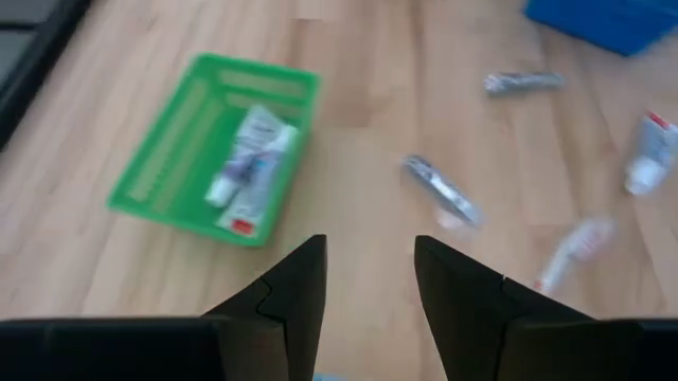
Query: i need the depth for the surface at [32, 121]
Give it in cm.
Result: 33.3 cm
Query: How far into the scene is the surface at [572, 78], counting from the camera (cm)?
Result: 35.6 cm
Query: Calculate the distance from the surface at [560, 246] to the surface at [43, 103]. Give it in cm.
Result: 50.1 cm
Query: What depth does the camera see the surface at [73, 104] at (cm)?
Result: 34.2 cm
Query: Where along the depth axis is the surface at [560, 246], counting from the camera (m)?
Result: 0.274 m
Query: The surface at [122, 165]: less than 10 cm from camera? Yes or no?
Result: no
